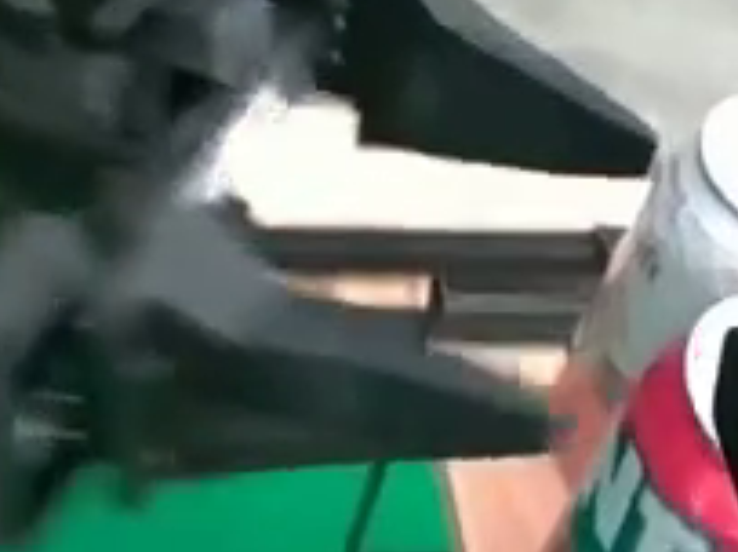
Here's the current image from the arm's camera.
Is the distance from the camera to the point at (x=678, y=466) smaller than the distance from the camera to the point at (x=92, y=532)? Yes or no?
Yes.
Is the distance from the camera to the point at (x=594, y=223) smaller than the distance from the camera to the point at (x=467, y=157)? Yes or no?
No.
Is the distance from the camera to the point at (x=299, y=510) smaller than the distance from the camera to the point at (x=547, y=502)? Yes or no?
No.
Camera distance of the point at (x=667, y=74)?
The photo places the point at (x=667, y=74) at a depth of 224.9 cm.
Measure the point at (x=547, y=502) to the point at (x=467, y=157), straight line.
Going straight from the point at (x=547, y=502) to the point at (x=467, y=157) covers 13.5 cm.
I'm wondering how far the point at (x=678, y=466) is from the point at (x=667, y=74).
The point at (x=667, y=74) and the point at (x=678, y=466) sit about 210.2 cm from each other.
